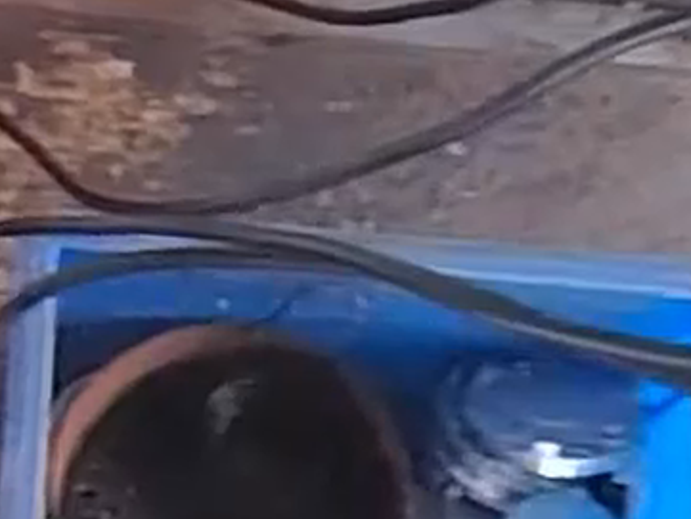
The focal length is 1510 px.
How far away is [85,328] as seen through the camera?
0.649 m

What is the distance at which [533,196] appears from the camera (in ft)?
2.670

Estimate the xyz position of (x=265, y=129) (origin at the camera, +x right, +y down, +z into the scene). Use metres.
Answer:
(-0.042, -0.067, 0.799)

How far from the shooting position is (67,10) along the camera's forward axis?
0.797m

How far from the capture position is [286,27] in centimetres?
81.0

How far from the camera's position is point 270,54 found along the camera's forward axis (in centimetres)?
81.1

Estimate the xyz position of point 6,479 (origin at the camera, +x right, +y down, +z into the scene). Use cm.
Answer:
(-12.6, 8.2, 55.3)

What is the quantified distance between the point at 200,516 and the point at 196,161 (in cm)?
19.7

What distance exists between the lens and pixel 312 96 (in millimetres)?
810

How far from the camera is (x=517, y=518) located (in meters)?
0.652

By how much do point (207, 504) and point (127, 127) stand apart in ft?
0.699

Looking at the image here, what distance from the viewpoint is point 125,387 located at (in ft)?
2.146

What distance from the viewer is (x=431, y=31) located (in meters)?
0.825

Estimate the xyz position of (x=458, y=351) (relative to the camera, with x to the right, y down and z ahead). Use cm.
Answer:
(4.9, 4.1, 69.0)
